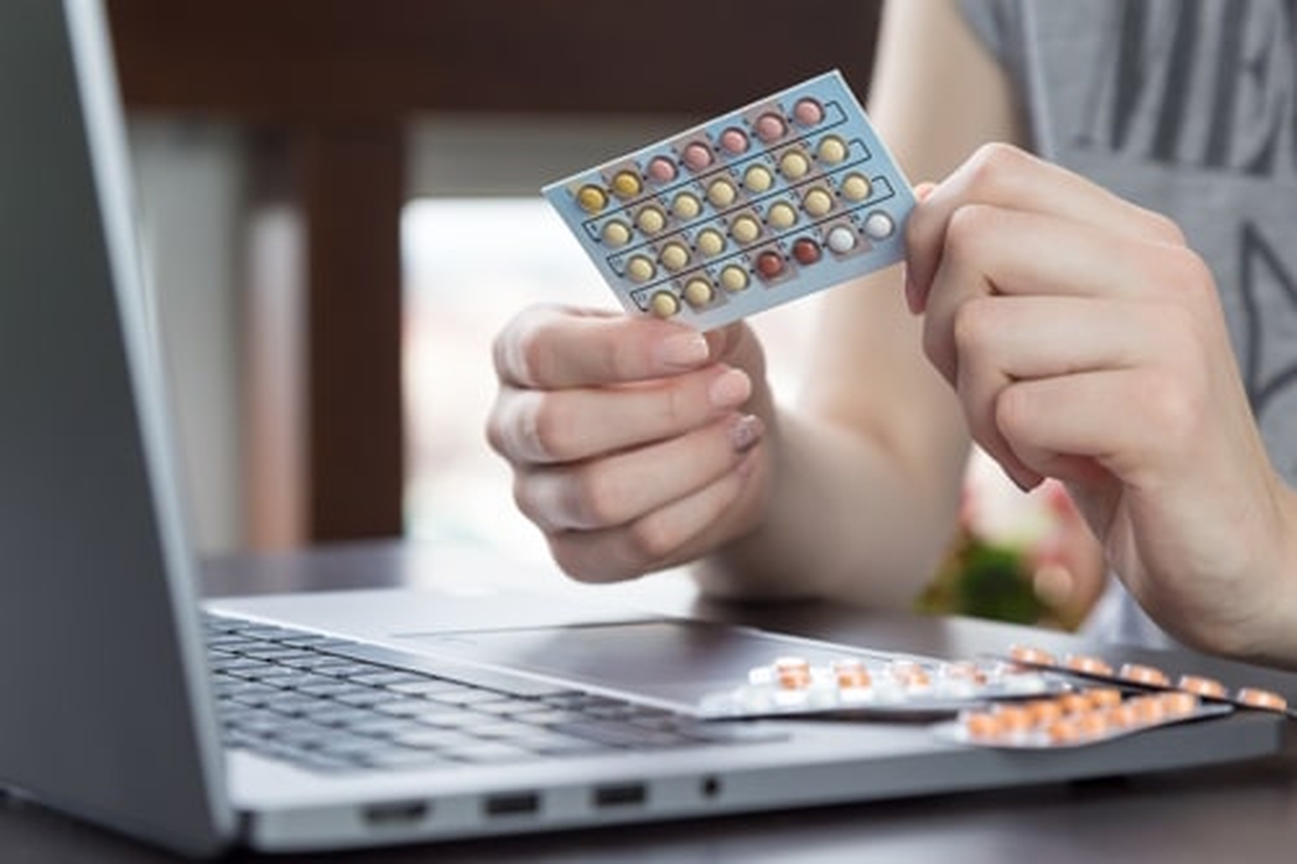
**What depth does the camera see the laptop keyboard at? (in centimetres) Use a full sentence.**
Looking through the camera, the laptop keyboard is about 93.8 cm away.

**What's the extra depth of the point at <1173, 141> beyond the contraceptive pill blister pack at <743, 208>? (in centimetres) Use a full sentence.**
From the camera, the point at <1173, 141> is more distant than the contraceptive pill blister pack at <743, 208> by 44.8 cm.

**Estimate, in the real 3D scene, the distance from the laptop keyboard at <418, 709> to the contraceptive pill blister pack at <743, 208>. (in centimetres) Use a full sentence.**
The direct distance between the laptop keyboard at <418, 709> and the contraceptive pill blister pack at <743, 208> works out to 18.7 cm.

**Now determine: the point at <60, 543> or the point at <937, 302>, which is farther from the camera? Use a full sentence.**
Seen from the camera, of the point at <60, 543> and the point at <937, 302> the further one is the point at <937, 302>.

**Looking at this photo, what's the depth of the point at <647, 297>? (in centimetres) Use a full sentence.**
The point at <647, 297> is at a depth of 108.5 cm.

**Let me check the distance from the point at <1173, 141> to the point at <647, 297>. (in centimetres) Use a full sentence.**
The point at <1173, 141> and the point at <647, 297> are 46.0 cm apart.

